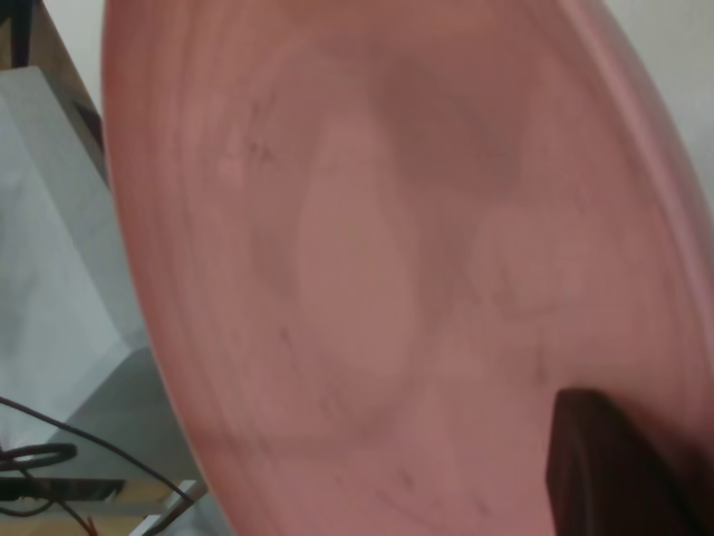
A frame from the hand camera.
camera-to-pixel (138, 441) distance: 4.3 feet
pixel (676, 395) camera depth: 0.3 feet
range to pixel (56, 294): 4.0 feet
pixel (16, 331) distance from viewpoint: 4.1 feet
